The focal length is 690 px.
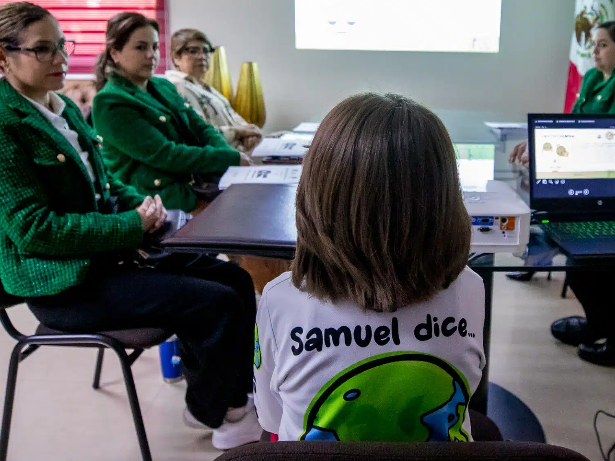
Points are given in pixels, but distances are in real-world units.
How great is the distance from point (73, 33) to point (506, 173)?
363cm

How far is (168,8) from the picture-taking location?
15.3 ft

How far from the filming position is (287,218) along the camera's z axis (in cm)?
165

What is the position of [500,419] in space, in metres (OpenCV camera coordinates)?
(0.57, 0.56, 2.02)

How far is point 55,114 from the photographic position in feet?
6.14

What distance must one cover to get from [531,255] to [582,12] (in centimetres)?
314

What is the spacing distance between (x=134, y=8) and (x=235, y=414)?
355 cm

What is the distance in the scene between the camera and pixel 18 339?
1.78 m

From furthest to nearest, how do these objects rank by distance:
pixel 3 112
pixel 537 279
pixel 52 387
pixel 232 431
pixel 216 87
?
1. pixel 216 87
2. pixel 537 279
3. pixel 52 387
4. pixel 232 431
5. pixel 3 112

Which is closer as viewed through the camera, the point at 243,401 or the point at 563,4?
the point at 243,401

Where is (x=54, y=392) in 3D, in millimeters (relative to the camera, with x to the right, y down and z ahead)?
(-808, 518, 2356)

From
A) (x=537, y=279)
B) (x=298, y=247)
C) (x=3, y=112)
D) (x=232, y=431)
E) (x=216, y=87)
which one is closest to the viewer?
(x=298, y=247)

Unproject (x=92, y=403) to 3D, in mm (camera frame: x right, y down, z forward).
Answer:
(-667, 539, 2280)

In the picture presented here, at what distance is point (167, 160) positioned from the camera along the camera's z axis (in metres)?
2.38

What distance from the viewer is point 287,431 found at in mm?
1031

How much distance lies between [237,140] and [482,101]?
2.02m

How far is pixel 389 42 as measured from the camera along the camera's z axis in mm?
4507

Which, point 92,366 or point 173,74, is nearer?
point 92,366

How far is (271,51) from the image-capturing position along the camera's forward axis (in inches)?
183

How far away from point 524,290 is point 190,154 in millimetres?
1647

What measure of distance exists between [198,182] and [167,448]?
97 cm

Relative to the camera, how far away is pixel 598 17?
13.3 feet

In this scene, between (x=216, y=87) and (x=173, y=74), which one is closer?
(x=173, y=74)
